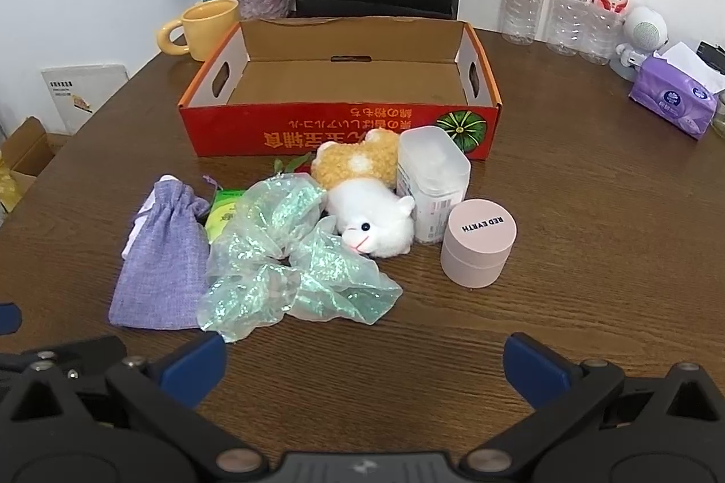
Query: Is the purple drawstring pouch to the right of the empty red cardboard box at 338,128 or to the left of it, in the image?
Result: left
Query: As the frame is displayed, does the orange plush at 358,163 sit down or up from the yellow mug?
Result: down
Query: In the picture, is the purple tissue pack further left or further right than the pink jar?
Result: right
Query: Can you tell me if the pink jar is too wide for a gripper that opens to 3 cm? (Y/N)
Result: Y
